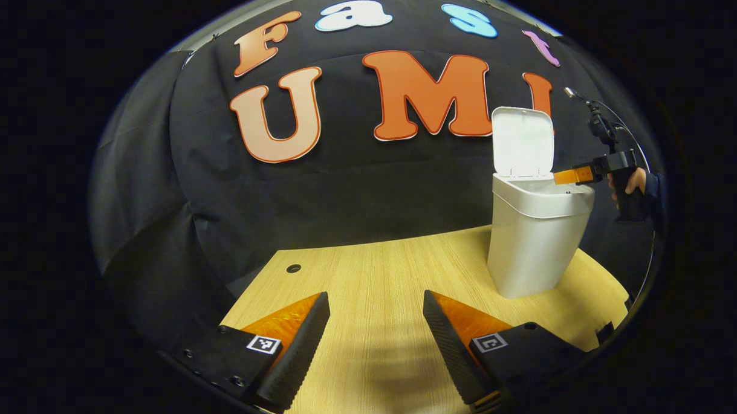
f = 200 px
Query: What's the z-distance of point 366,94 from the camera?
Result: 0.408 m
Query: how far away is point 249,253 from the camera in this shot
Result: 0.598 m
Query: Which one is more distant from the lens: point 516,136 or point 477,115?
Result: point 477,115
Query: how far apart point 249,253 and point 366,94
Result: 0.695 m
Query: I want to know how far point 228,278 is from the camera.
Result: 0.533 m
